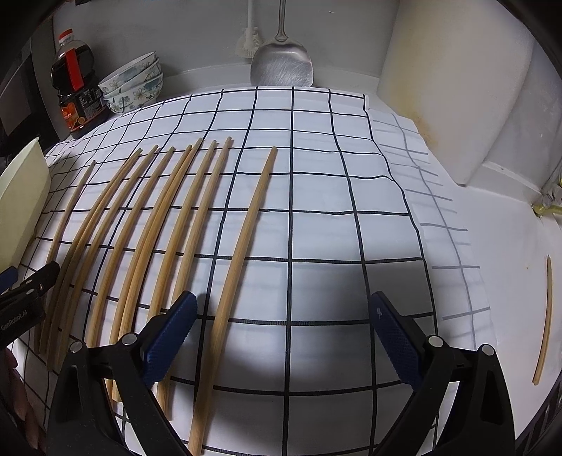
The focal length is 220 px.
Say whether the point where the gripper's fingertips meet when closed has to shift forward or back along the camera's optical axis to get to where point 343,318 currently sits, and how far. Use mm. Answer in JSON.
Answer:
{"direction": "back", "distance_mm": 18}

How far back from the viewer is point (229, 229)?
142 millimetres

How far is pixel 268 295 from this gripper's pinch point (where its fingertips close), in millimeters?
15

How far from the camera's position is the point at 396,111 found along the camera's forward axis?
28.0 cm

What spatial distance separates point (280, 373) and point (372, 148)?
0.217 metres

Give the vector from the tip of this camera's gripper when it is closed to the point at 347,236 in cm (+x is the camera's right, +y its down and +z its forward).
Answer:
(4.3, -3.8, 1.0)

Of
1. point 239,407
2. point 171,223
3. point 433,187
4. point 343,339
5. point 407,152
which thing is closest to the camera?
point 239,407

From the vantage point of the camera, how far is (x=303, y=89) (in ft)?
0.751

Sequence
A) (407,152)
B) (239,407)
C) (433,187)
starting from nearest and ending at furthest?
(239,407) → (433,187) → (407,152)

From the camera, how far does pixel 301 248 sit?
0.444ft

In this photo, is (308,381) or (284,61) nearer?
(308,381)

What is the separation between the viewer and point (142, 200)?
0.498 ft

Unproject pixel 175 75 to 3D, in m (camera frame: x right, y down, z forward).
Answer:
(-0.208, -0.320, 0.290)

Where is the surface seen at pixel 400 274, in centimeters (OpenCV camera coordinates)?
(7.7, 2.3, 12.4)

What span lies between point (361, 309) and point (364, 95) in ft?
0.868

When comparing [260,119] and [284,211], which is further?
[260,119]

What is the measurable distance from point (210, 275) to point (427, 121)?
1.035 feet

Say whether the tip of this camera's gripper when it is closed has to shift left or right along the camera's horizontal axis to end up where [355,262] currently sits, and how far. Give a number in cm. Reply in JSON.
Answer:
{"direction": "right", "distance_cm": 4.5}

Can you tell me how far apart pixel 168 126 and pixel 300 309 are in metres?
0.260

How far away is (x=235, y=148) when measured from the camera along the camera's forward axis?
192 millimetres

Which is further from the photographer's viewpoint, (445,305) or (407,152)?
(407,152)

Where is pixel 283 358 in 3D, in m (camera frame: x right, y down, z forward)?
(0.000, 0.062, 0.099)

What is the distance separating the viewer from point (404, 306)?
0.113m

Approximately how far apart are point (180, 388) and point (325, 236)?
0.420 ft

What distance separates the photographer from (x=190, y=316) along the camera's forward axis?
10.0 cm

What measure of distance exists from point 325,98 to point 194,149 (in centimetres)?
17.4

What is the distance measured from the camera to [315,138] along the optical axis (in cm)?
20.6
